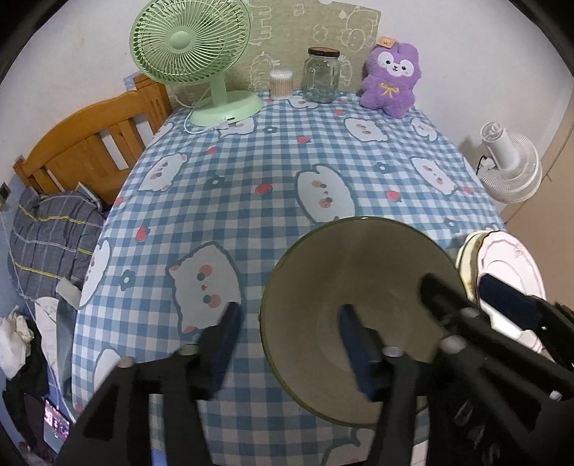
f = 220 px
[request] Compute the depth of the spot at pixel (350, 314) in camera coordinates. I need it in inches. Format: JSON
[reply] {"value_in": 3.5}
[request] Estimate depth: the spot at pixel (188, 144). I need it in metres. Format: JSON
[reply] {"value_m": 0.372}
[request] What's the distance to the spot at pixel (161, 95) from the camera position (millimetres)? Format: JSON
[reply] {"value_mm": 445}
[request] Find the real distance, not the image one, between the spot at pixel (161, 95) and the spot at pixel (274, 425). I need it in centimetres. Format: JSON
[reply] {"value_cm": 70.2}
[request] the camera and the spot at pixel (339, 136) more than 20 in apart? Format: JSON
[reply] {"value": false}
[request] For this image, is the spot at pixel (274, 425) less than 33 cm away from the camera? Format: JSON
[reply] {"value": true}
